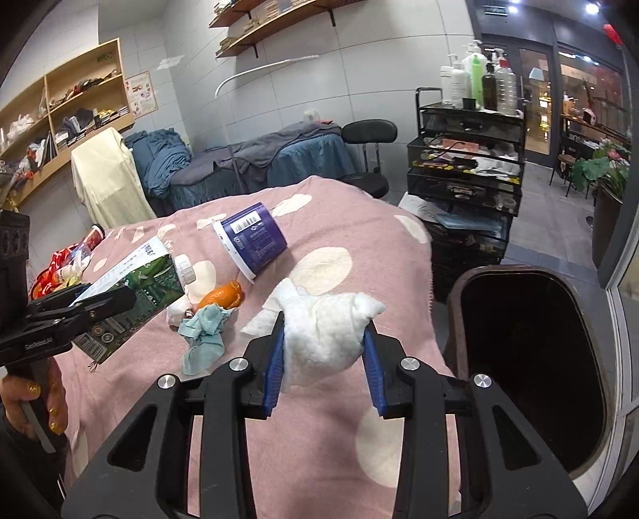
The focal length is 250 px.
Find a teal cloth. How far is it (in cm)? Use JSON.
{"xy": [204, 331], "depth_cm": 22.8}
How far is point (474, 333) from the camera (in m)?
0.345
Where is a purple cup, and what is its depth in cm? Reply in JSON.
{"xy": [252, 240], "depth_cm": 25.3}
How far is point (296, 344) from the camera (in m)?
0.101
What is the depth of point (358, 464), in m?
0.111
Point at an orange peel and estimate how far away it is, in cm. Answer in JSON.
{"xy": [224, 296], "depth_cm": 28.9}
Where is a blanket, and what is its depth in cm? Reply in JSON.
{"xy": [360, 248], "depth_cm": 27.4}
